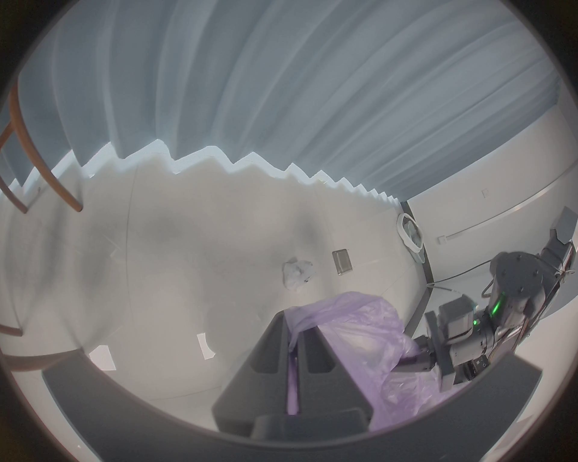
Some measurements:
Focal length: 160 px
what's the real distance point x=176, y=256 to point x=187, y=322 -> 189 mm.
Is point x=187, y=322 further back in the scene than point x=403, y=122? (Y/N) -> N.
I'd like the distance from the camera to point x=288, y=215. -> 663 mm.
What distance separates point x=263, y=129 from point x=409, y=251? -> 1630 mm.
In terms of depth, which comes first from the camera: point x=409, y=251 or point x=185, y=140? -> Point x=185, y=140.
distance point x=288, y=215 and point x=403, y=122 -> 695 mm.
